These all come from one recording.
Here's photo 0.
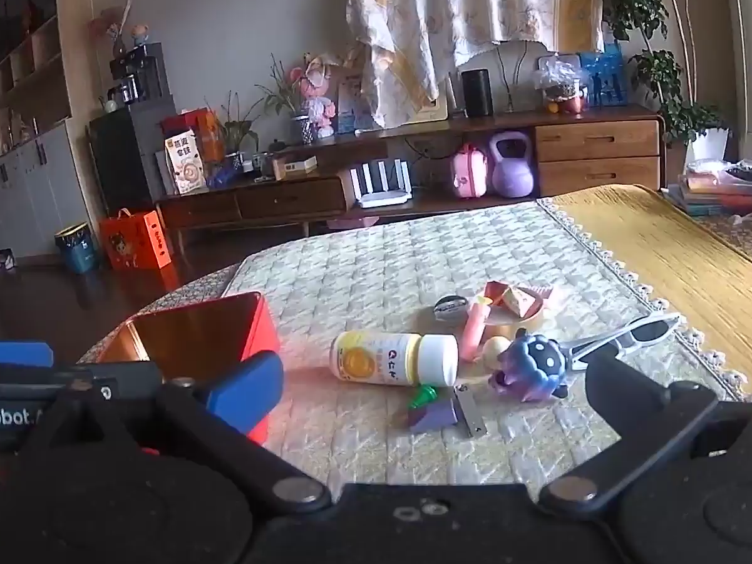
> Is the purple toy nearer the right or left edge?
Right
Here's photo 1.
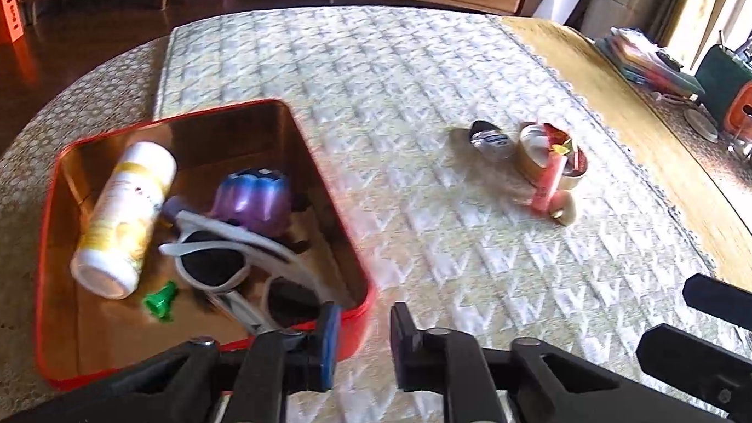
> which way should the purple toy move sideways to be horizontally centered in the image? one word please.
Right
